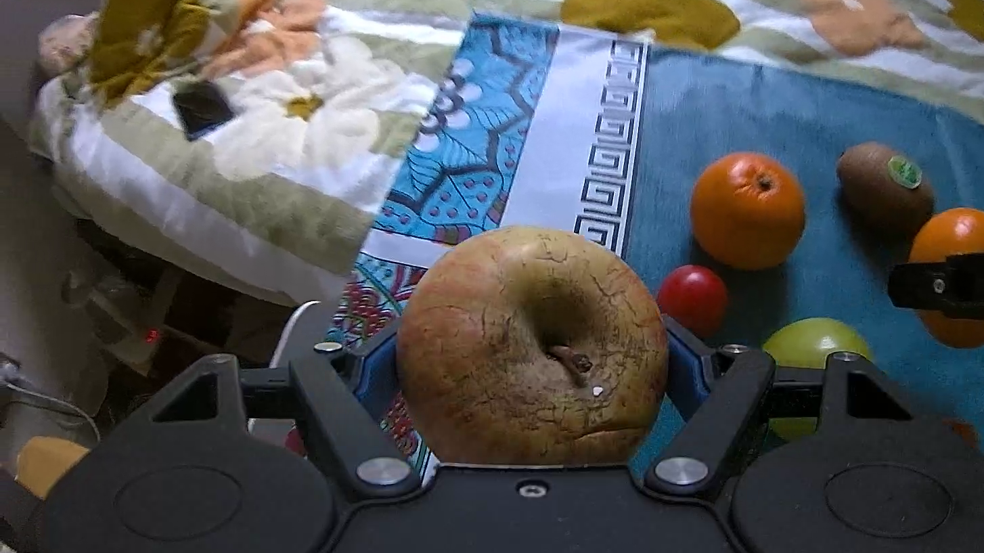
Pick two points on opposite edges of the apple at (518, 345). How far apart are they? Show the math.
Real size ≈ 6.1 cm
Edges: (397, 345), (667, 347)
Apparent size = √((667 − 397)² + (347 − 345)²) = 270 px
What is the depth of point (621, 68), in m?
0.326
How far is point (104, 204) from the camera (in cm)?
56.0
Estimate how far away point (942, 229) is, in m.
0.161
